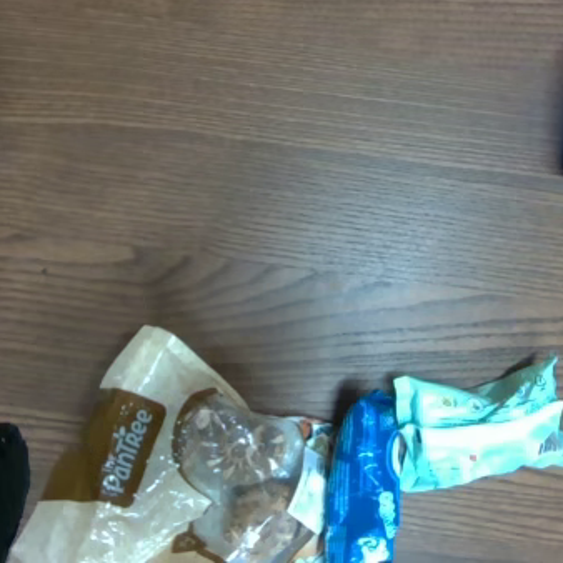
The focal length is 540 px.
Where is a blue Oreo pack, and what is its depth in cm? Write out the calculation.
Position in the image: (363, 478)
Endpoints: (330, 477), (397, 477)
Span in the image = 397 − 330 = 67 px
Real span ≈ 4.3 cm
Distance from the camera = focal length × real span / span in the image = 540 × 4.3 / 67 = 34.7 cm
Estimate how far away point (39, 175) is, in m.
0.393
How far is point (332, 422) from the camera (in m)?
0.394
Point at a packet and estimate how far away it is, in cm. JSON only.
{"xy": [190, 482], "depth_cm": 34.9}
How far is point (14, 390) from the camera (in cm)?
38.4
